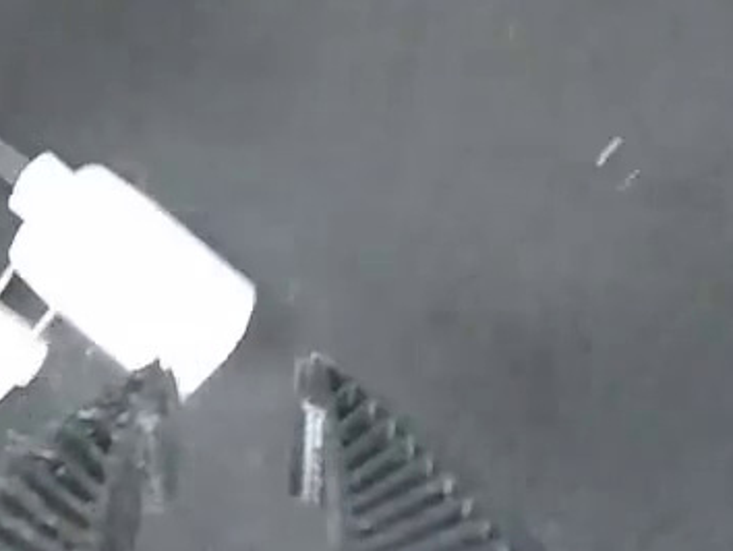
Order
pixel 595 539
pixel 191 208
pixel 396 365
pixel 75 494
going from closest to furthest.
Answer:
pixel 75 494
pixel 191 208
pixel 396 365
pixel 595 539

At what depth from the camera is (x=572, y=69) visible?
0.215 m

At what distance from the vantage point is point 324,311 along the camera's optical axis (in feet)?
0.739

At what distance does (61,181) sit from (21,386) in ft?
0.179

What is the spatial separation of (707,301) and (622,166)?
42 mm

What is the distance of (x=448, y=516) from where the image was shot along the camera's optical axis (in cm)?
9.9

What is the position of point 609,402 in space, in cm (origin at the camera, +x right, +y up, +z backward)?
(6.0, -3.2, -24.5)

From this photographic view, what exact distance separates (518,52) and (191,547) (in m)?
0.146

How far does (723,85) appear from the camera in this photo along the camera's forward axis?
222mm

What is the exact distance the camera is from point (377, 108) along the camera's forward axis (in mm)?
210

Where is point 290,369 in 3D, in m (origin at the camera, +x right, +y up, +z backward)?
(-0.018, -0.023, -0.229)

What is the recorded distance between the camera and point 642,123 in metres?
0.222

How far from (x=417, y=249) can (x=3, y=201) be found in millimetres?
96

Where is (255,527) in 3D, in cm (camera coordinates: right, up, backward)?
(-2.9, -6.5, -24.2)

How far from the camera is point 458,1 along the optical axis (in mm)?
205

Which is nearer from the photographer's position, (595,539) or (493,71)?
(493,71)

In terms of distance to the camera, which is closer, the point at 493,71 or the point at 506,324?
the point at 493,71

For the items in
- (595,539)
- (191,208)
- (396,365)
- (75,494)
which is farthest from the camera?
(595,539)

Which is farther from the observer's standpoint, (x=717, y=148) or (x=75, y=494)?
(x=717, y=148)

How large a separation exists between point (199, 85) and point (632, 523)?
16.0 centimetres

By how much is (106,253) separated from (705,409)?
0.508ft

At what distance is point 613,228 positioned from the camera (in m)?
0.230

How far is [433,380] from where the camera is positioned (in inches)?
9.28
